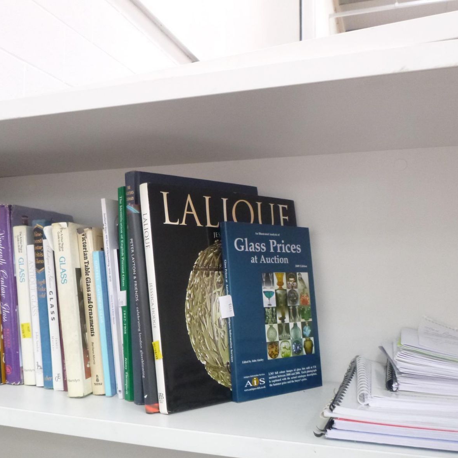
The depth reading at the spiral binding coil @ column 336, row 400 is 0.780 metres.
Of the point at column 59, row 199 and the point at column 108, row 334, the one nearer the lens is the point at column 108, row 334.
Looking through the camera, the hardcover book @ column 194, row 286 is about 0.883 metres away.
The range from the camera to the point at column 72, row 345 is 0.943 metres.
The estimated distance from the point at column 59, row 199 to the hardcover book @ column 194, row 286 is 0.457 metres.
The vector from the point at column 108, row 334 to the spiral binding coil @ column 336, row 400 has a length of 0.343 metres.
